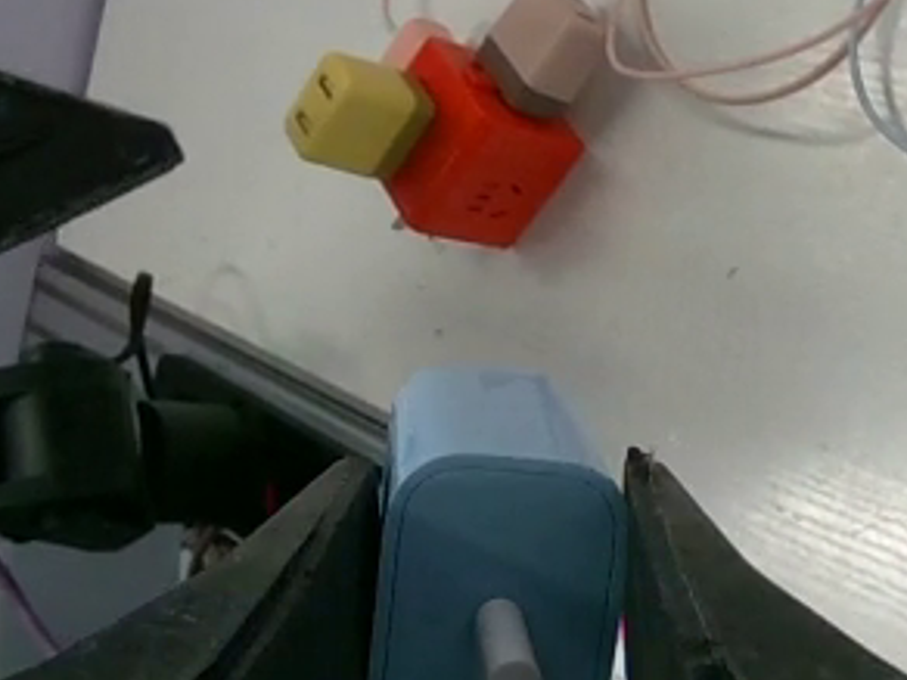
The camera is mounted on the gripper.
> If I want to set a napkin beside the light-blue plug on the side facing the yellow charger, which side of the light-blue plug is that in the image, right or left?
Left
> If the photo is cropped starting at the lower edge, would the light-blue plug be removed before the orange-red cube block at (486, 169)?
Yes
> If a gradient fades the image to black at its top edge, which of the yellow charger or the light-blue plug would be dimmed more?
The yellow charger
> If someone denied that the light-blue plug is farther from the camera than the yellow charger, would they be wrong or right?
Right
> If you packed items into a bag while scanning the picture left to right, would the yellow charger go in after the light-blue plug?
No
